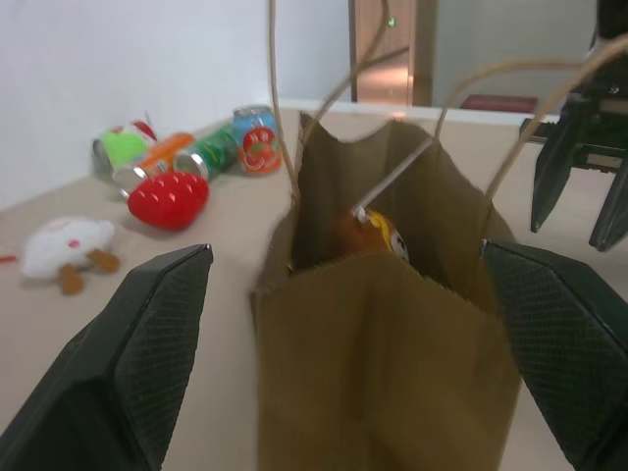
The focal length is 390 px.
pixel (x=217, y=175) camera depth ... 57.7 centimetres
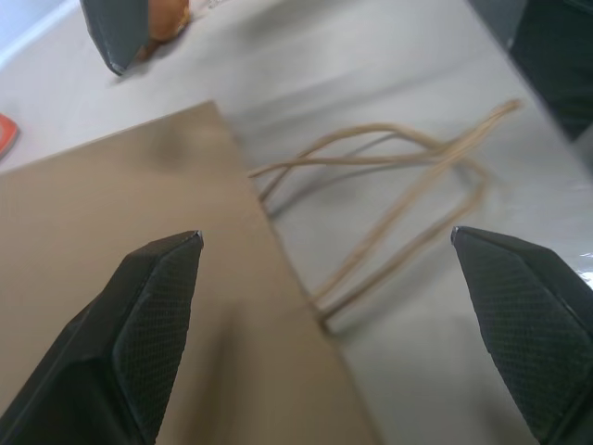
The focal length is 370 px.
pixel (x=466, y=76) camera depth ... 18.1 centimetres
